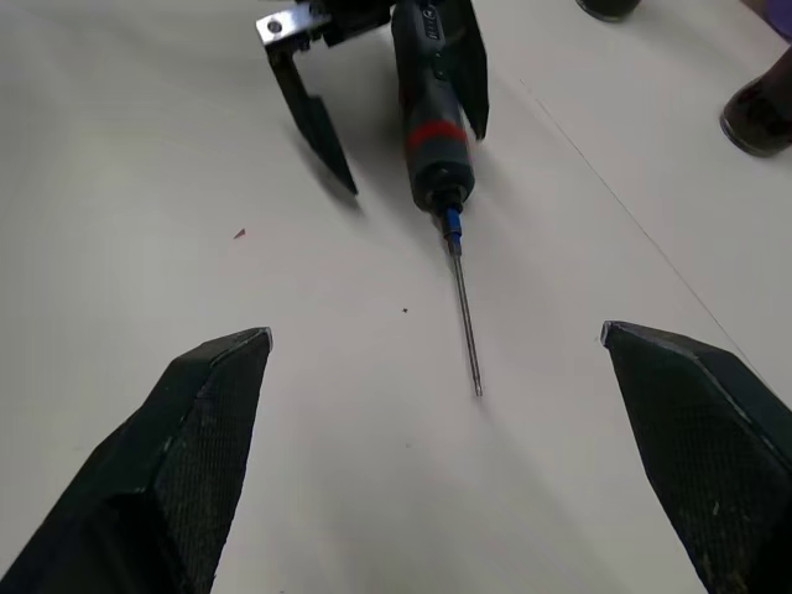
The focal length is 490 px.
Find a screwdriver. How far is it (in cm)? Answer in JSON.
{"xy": [436, 139], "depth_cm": 25.8}
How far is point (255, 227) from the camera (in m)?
0.26
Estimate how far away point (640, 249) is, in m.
0.32
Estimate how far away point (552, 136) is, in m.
0.34
